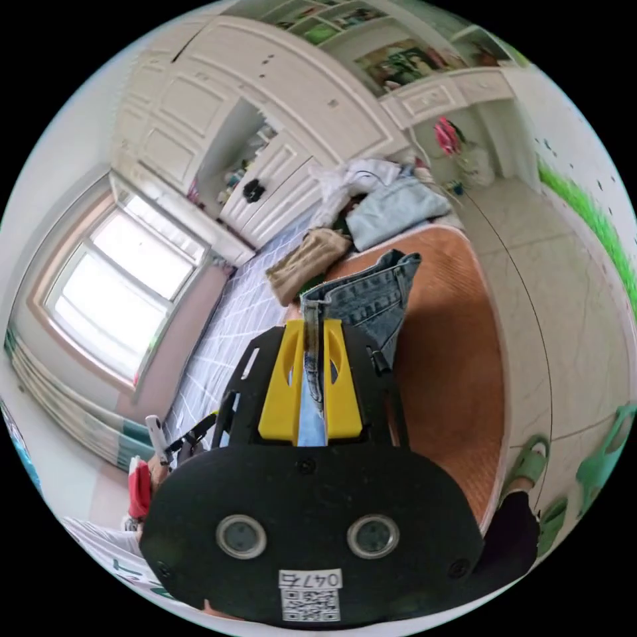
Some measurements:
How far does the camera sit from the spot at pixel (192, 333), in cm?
Approx. 181.9 centimeters.
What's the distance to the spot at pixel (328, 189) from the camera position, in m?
Approx. 1.003 meters.
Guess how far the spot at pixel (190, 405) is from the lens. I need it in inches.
Approx. 42.9 inches.
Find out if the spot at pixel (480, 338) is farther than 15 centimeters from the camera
Yes.
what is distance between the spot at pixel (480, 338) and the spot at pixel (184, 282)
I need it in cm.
Approx. 276.1 centimeters.
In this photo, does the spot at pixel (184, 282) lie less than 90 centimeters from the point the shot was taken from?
No.
